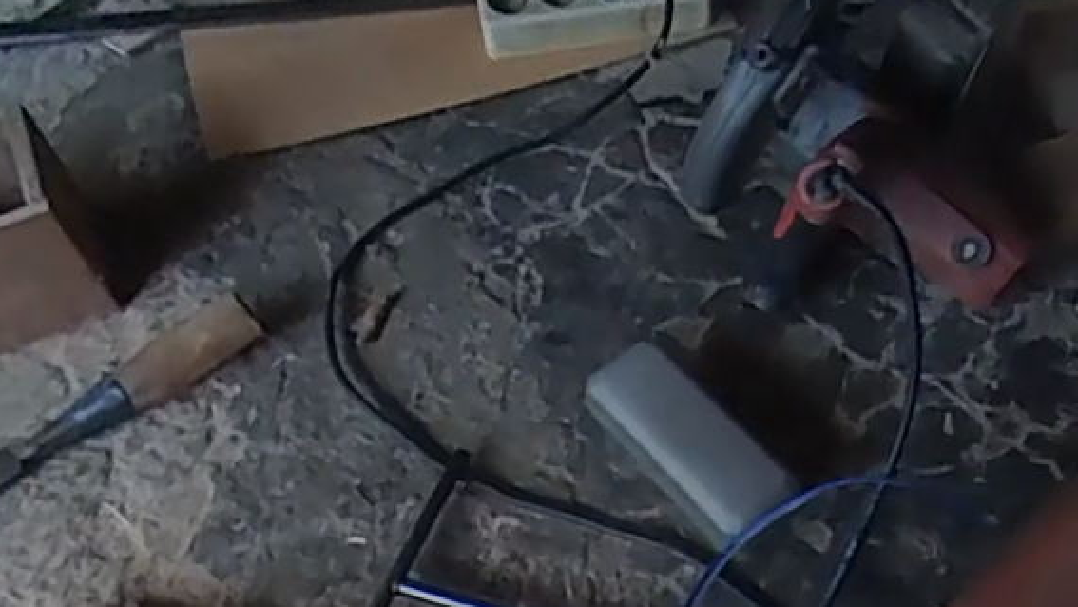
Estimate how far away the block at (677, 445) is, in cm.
67.3
